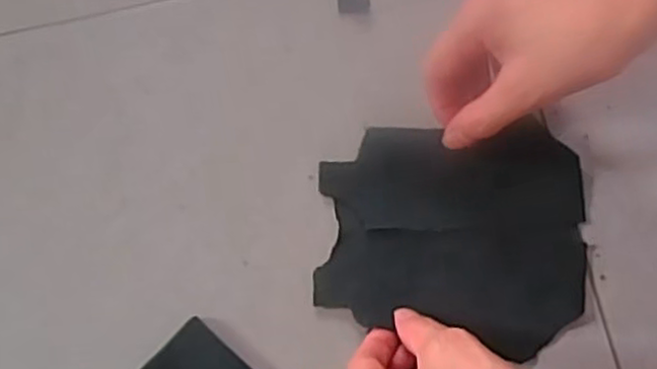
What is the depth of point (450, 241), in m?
0.401
